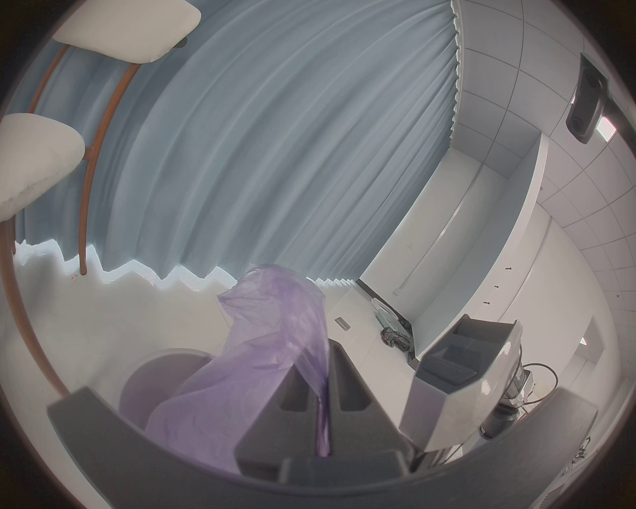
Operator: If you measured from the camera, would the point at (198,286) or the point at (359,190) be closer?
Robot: Comparing the point at (198,286) and the point at (359,190), the smaller distance from the camera belongs to the point at (198,286).
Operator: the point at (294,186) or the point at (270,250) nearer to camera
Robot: Comparing the point at (294,186) with the point at (270,250), the nearer to the camera is the point at (294,186).
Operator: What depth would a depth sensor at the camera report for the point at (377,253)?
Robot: The point at (377,253) has a depth from the camera of 249.0 cm.
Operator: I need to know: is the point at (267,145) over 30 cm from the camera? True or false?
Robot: true
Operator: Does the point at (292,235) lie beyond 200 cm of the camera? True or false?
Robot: false
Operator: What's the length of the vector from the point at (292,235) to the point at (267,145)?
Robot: As the crow flies, the point at (292,235) to the point at (267,145) is 49.9 cm.
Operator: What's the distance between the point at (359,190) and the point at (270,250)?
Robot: The straight-line distance between the point at (359,190) and the point at (270,250) is 72.6 cm.
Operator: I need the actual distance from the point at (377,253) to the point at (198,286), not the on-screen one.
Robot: The point at (377,253) and the point at (198,286) are 232.4 cm apart.
